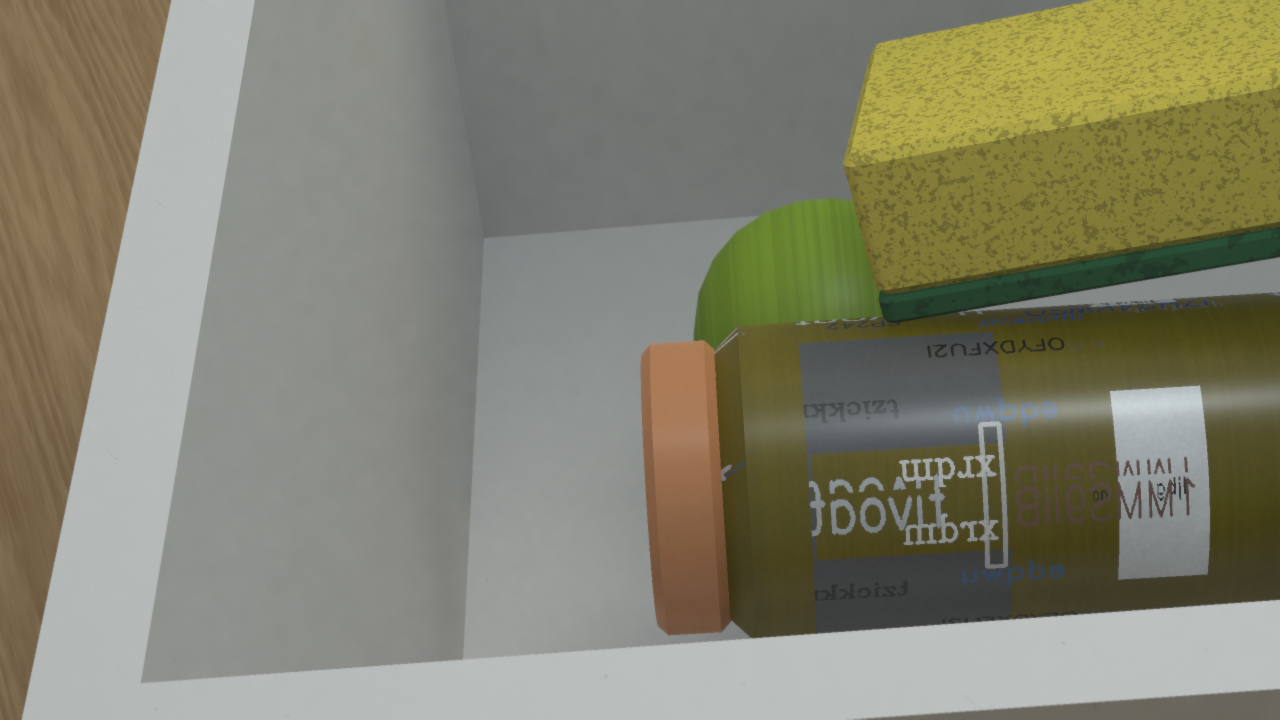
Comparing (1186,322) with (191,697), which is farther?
(1186,322)

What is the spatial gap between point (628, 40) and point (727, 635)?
0.524 ft

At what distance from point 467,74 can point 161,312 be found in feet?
1.088

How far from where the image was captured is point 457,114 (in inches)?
27.01

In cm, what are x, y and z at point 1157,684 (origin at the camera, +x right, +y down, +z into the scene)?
(5.6, 3.5, 30.2)

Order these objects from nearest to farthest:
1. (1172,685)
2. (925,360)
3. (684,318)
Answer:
(1172,685)
(925,360)
(684,318)

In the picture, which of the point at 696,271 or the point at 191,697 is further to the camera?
the point at 696,271

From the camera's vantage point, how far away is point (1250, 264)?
688 mm

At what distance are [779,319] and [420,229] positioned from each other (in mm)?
80

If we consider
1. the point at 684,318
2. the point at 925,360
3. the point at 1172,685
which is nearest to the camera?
the point at 1172,685

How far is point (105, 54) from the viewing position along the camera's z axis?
81.3cm

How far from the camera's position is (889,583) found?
546 mm

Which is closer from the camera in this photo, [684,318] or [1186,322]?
[1186,322]

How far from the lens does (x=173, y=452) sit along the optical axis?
345 mm

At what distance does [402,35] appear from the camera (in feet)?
1.944

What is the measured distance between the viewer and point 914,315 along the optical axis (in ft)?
1.833

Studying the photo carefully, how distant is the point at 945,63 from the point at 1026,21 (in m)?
0.023

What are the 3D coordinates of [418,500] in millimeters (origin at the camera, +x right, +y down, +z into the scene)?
(-45, 28, 560)

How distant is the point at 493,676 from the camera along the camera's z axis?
312 mm

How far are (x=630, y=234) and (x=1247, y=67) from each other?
22.5 cm

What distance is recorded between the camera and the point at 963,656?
1.009 feet

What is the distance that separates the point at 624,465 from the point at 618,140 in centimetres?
9.5

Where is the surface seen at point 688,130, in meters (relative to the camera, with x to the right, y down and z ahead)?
(0.012, -0.058, 0.703)
